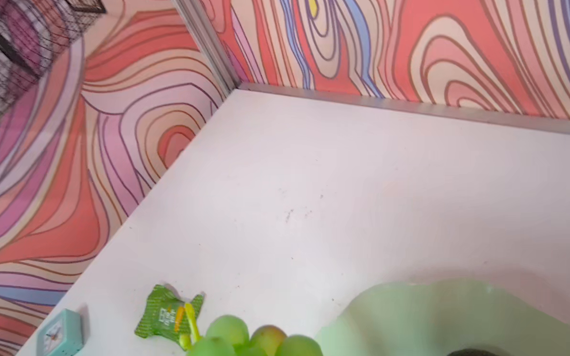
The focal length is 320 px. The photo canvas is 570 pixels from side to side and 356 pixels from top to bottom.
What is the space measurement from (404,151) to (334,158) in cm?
9.4

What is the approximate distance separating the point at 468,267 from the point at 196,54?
2.010ft

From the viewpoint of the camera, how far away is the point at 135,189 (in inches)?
25.56

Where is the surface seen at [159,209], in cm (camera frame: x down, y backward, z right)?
(5.4, -56.3, -22.8)

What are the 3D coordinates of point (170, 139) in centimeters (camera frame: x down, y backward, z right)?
(-7.7, -68.6, -25.0)

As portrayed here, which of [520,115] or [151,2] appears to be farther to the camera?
[151,2]

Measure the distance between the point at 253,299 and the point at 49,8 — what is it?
50.5 cm

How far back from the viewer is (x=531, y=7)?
1.175 ft

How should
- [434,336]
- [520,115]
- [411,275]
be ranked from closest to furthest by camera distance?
[434,336] < [411,275] < [520,115]

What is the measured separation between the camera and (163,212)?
1.807 feet

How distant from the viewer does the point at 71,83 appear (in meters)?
0.526

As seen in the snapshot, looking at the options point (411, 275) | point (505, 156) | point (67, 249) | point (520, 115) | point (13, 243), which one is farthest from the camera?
point (67, 249)

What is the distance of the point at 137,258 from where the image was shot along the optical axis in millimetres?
506

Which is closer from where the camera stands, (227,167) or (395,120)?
(395,120)

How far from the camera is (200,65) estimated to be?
70.0 centimetres

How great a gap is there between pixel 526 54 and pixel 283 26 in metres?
0.342

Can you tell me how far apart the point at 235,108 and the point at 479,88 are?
414 mm

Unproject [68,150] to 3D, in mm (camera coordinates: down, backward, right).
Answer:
(-45, -542, -383)

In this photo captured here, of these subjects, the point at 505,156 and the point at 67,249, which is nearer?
the point at 505,156

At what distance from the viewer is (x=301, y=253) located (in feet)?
1.315

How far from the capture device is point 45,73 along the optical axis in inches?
19.49

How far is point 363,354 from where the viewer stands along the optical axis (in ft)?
0.901

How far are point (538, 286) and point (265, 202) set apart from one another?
1.039 ft
